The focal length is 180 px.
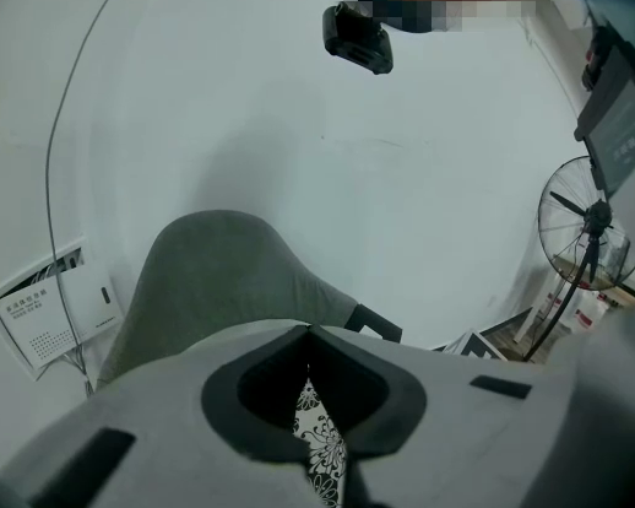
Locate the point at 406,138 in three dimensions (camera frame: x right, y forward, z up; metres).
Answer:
(0.266, 0.454, 0.333)

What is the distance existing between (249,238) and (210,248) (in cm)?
8.8

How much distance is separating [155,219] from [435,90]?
93.6 cm

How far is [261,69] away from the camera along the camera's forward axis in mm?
310

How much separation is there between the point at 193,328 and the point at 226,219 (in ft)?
0.800

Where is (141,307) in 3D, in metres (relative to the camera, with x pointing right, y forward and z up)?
(-0.286, 0.228, -0.096)

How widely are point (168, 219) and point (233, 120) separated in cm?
31.5

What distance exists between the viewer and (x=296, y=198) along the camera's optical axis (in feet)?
1.536

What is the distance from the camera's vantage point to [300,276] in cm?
44.3

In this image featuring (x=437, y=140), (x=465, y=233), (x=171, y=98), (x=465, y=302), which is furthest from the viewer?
(x=465, y=302)

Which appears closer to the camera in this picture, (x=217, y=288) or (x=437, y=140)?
(x=217, y=288)

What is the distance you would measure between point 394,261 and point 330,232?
0.841 ft

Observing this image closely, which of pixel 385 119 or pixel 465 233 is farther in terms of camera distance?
pixel 465 233

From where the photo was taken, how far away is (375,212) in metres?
0.532

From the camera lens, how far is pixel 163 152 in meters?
0.341

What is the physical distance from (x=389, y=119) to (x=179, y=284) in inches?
25.48

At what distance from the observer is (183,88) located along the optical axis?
11.21 inches

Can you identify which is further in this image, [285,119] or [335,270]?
[335,270]

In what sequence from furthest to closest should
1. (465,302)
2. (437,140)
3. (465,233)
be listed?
(465,302) > (465,233) > (437,140)

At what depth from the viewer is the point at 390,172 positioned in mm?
489

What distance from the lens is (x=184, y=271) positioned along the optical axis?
0.304 m

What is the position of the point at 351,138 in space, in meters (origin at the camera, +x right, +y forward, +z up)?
(0.093, 0.429, 0.304)

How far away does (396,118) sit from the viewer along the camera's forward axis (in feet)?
1.393
